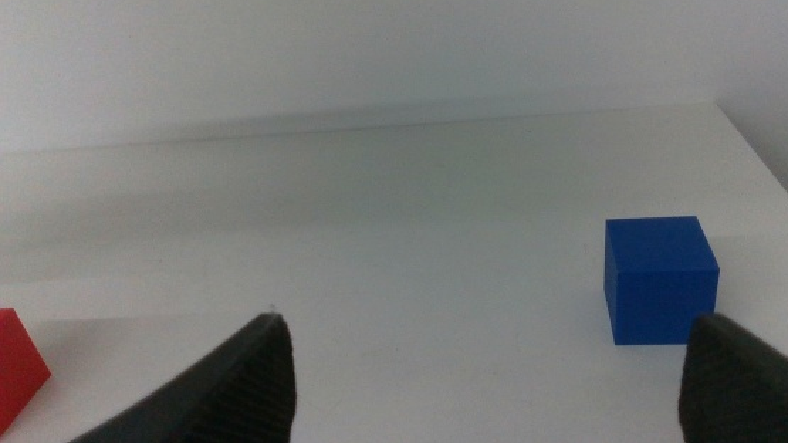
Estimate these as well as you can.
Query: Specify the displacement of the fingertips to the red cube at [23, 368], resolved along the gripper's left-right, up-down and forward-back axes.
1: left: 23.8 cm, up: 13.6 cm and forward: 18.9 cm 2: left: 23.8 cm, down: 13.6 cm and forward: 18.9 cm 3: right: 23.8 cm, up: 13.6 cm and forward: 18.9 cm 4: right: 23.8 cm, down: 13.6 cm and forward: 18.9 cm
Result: 2
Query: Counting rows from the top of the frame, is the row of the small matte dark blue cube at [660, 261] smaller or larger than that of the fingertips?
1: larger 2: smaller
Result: 2
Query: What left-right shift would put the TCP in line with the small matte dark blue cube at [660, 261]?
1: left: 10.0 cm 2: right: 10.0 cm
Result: 2
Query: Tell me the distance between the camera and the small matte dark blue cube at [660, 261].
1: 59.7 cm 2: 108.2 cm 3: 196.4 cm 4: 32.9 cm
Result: 4
